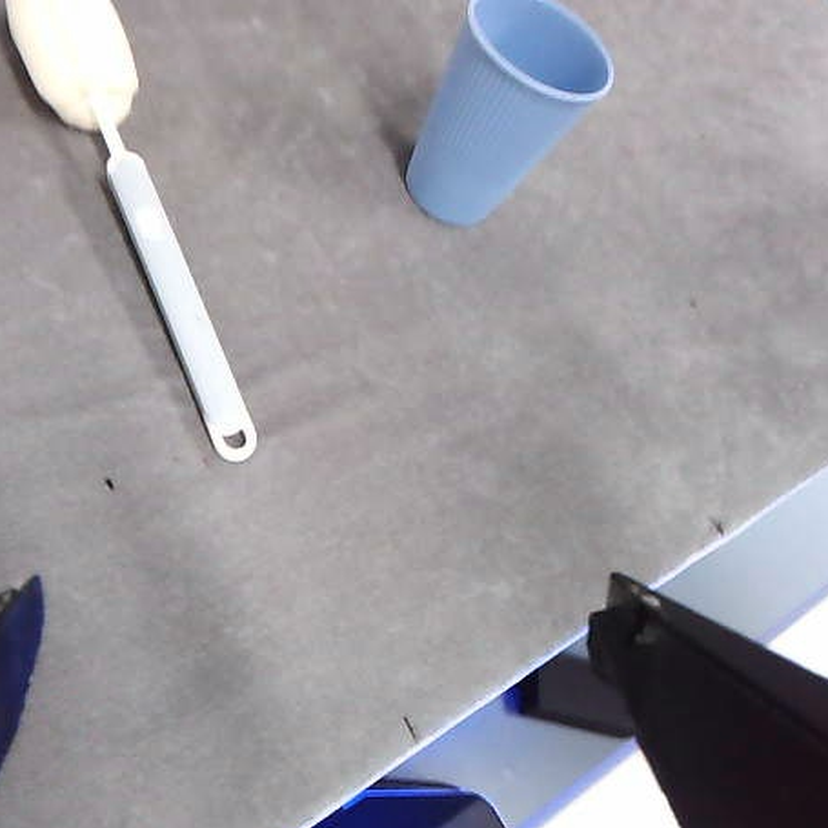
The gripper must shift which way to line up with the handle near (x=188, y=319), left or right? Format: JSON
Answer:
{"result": "left"}
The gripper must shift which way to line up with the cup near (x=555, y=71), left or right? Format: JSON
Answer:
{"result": "right"}
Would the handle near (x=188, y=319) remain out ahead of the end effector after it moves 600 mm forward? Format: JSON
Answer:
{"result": false}
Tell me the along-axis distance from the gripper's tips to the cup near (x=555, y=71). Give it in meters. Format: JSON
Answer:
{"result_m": 0.39}
